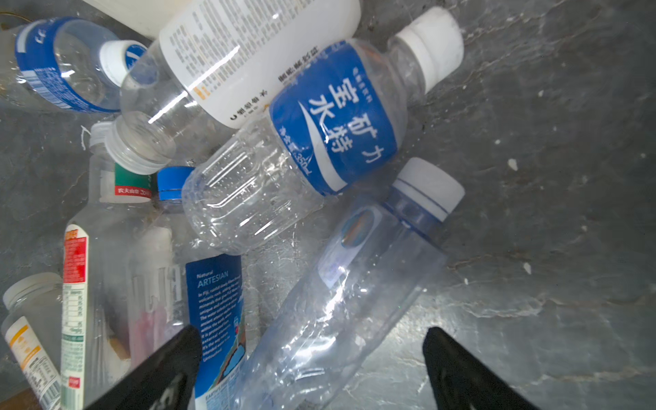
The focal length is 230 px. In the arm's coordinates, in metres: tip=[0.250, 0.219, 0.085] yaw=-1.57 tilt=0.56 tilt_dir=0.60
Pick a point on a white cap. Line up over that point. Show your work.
White cap: pixel (431, 36)
Where the gripper would land: (326, 309)
Error right in the image ≈ 0.048 m
Error up in the image ≈ 0.121 m
Image right, in the arm's axes = (cos(yaw), sin(yaw)) = (cos(-1.57), sin(-1.57)) = (0.001, -1.000)
Image up, in the arm's axes = (-sin(yaw), cos(yaw)) = (1.000, 0.001)
Move = error right · image right + error up · image up = 0.048 · (0.001, -1.000) + 0.121 · (1.000, 0.001) = (0.121, -0.048) m
Target = tip + move = (0.250, 0.219) + (0.121, -0.048) = (0.371, 0.171) m
Distance to move = √(0.121² + (-0.048)²) = 0.130 m
Lined up before the move (within 0.02 m)? 0.130 ≥ 0.02, so no
